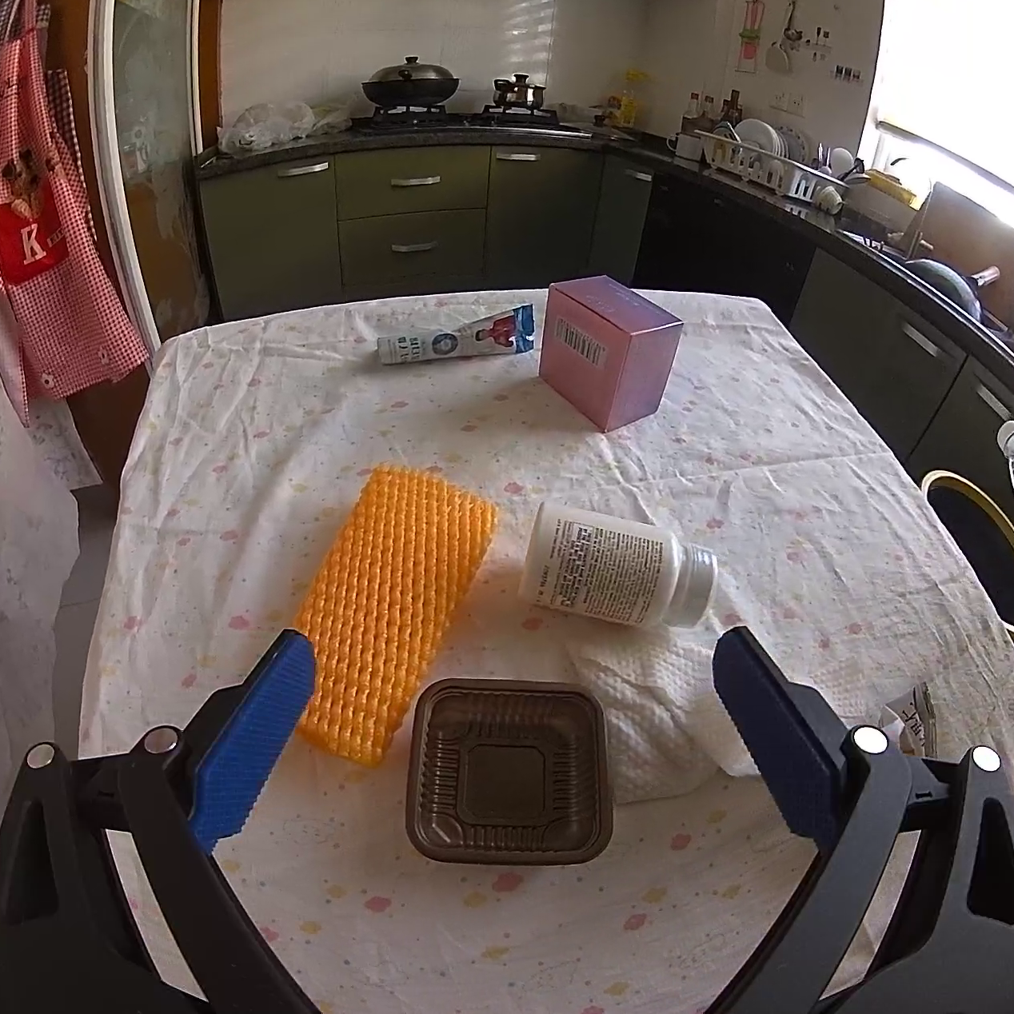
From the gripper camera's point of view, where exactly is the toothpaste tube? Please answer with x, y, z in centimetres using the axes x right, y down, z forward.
-3.7, -12.1, 35.4

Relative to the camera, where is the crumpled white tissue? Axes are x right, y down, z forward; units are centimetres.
6.2, 8.5, 18.5

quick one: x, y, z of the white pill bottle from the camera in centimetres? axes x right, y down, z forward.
4.4, 2.6, 19.9

